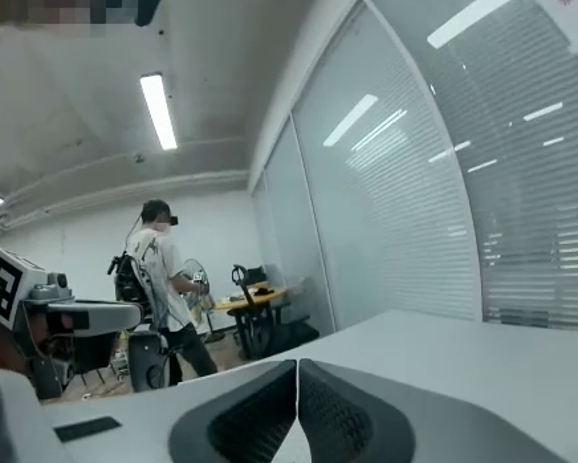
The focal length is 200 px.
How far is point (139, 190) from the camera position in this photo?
3.065m

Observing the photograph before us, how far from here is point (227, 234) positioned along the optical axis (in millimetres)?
3666

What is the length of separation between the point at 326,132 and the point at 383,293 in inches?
42.77

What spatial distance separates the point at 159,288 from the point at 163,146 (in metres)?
2.152

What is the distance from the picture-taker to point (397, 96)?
0.759m

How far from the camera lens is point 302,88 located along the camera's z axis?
1486mm

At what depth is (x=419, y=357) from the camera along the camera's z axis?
17.34 inches

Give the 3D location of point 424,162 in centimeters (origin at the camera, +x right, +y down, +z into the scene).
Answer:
(52.9, -29.0, 69.8)

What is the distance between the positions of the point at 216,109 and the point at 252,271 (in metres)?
2.787

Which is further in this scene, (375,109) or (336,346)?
(375,109)

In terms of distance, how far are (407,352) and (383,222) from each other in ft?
2.067

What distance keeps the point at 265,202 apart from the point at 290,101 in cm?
148.4

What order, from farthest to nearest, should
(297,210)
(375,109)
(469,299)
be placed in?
(297,210), (375,109), (469,299)

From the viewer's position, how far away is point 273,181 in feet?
8.093

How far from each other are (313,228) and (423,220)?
98.6 cm

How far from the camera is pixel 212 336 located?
3.394 meters

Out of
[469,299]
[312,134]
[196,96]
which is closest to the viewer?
[469,299]

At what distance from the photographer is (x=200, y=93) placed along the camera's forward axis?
261.9 centimetres

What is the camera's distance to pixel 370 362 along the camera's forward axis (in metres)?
0.494

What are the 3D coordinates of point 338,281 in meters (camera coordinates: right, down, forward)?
(0.360, 0.359, 1.389)

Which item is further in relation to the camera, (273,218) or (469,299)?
(273,218)

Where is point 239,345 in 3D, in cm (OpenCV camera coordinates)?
(-79.6, 174.2, 276.1)

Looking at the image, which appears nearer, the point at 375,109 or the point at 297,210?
the point at 375,109
